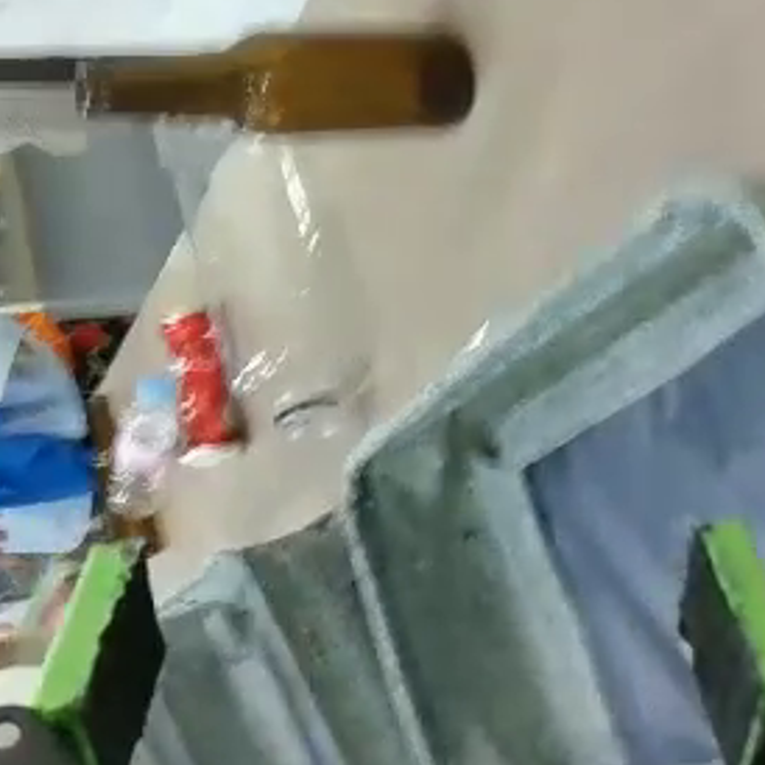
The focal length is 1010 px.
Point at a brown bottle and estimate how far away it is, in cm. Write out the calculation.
Position in the image: (277, 79)
Edges: (276, 34), (276, 132)
Apparent span = 132 - 34 = 98 px
Actual span: about 4.4 cm
Depth = focal length * actual span / apparent span = 1010 * 4.4 / 98 = 45.3 cm
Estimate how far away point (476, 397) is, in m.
0.42
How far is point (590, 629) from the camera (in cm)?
44.8
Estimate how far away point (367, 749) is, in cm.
51.0
